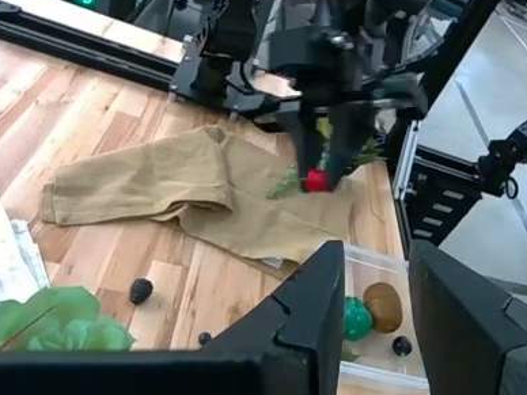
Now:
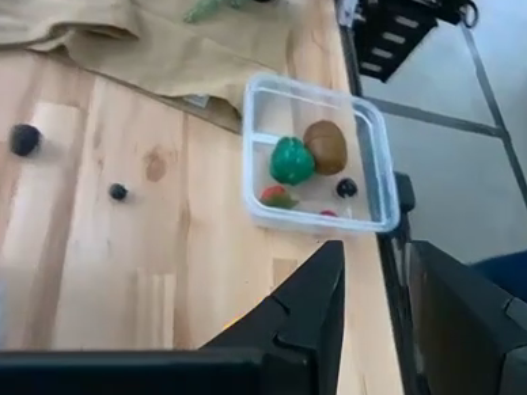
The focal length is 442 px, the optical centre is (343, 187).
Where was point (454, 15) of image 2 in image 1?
[497, 189]
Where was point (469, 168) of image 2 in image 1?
out of view
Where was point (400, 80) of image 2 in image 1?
[451, 246]
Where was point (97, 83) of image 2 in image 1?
[197, 246]
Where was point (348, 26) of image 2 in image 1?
[401, 199]
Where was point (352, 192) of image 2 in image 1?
[407, 350]
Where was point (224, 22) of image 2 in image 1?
[299, 198]
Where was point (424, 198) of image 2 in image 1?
hidden
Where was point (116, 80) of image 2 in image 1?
[211, 244]
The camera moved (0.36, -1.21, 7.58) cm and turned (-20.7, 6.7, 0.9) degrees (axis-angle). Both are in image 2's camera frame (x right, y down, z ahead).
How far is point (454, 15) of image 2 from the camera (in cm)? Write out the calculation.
Match in image 1: (497, 189)
Lens distortion: small
Corrected for the turn = (497, 189) rotated by (20.7, -6.7, -0.9) degrees = (447, 23)
Disparity in y = 23 - 15 = 8 px, too small to triangulate
Depth ≈ 85.5 cm
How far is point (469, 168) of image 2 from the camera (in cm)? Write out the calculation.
Match in image 1: out of view, so can't triangulate
Depth ≈ 209.0 cm
